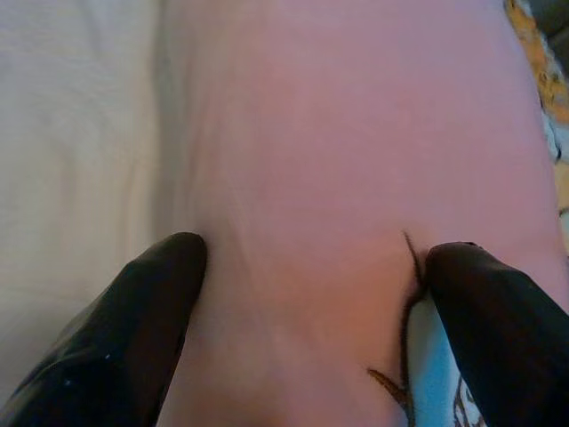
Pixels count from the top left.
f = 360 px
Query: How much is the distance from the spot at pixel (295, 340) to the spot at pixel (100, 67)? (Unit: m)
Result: 0.185
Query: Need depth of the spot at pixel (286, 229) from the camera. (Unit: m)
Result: 0.093
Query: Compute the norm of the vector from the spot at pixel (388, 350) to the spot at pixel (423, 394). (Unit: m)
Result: 0.013
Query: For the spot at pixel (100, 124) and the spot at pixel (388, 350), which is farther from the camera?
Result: spot at pixel (100, 124)
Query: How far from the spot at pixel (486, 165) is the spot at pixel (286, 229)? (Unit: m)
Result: 0.089
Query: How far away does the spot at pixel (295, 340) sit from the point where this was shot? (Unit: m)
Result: 0.085
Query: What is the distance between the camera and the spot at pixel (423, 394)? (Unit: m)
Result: 0.087
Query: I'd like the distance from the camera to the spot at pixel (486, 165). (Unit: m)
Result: 0.134
